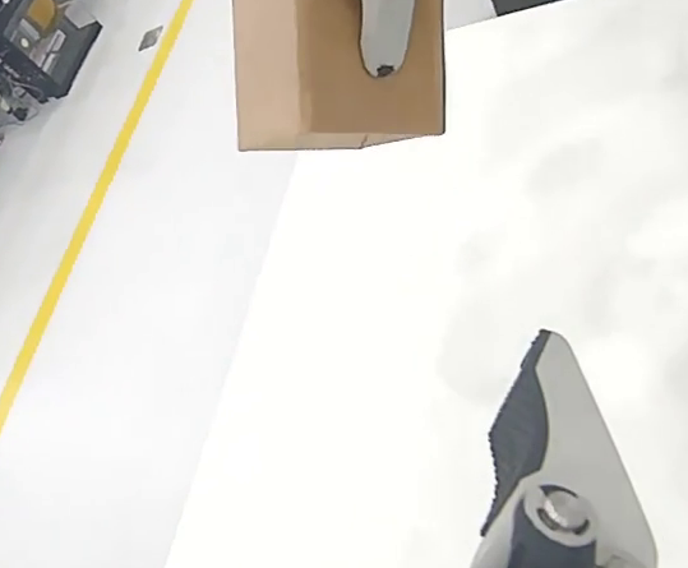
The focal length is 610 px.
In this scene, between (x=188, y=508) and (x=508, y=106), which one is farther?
(x=508, y=106)

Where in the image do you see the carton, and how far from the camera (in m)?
(299, 56), 0.301 m

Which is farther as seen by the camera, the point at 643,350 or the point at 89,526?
the point at 89,526

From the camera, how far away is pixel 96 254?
2.054 m

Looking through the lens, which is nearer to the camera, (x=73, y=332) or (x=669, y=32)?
(x=669, y=32)

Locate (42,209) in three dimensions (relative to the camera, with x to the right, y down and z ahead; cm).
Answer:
(-124.6, -31.6, 237.9)

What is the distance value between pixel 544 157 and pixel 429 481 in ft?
1.069

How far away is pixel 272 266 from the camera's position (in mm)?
727

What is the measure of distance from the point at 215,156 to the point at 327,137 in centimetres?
177.4

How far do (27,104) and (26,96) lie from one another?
0.038 m

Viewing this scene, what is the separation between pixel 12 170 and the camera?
2.694 m

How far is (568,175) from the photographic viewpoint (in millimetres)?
614

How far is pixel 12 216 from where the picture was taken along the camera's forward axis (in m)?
2.490

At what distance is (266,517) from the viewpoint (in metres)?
0.577

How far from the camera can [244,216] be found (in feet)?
5.912

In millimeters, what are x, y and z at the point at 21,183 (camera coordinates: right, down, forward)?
(-1468, -473, 2593)

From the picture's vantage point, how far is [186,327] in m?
1.695

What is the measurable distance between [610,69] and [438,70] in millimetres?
387
